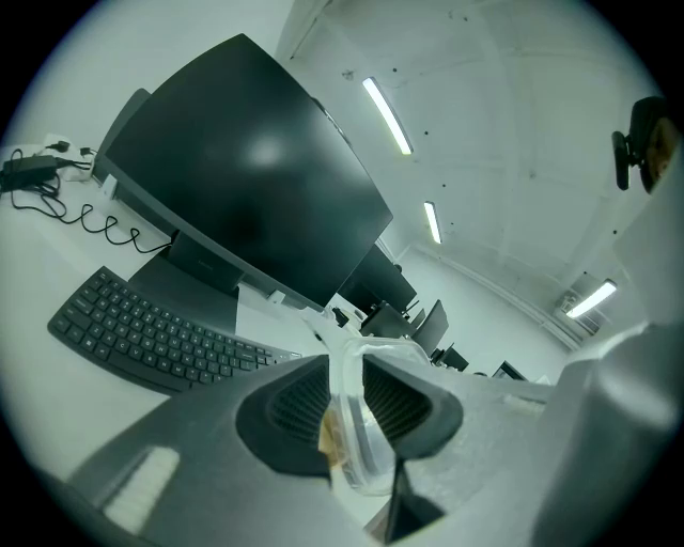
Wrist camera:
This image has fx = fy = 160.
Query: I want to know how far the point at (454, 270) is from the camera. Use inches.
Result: 130.5
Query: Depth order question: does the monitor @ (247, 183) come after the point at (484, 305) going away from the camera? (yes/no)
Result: no
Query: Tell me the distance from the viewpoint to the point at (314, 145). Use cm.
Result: 23.5
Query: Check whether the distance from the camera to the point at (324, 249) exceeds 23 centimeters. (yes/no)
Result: yes
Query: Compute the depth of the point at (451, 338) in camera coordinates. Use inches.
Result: 110.3
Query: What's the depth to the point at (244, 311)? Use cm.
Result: 34.4
